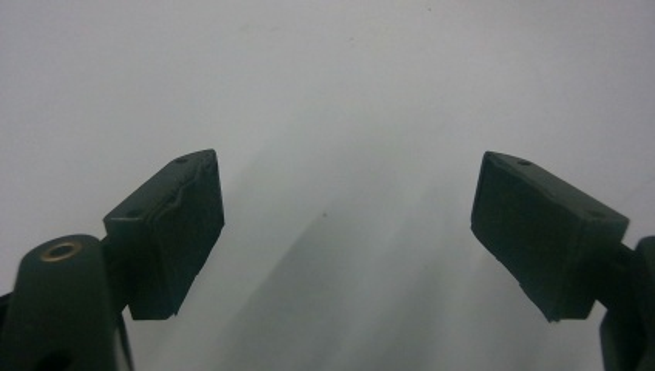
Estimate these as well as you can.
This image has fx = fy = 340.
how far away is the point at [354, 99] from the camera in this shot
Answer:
Around 6.2 in
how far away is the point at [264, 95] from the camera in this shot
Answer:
Around 6.4 in
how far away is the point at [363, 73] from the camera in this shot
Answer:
Around 6.5 in
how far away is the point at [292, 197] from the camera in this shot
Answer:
Around 5.3 in
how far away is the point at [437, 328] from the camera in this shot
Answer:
Around 4.3 in
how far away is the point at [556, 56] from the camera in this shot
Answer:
Around 6.4 in
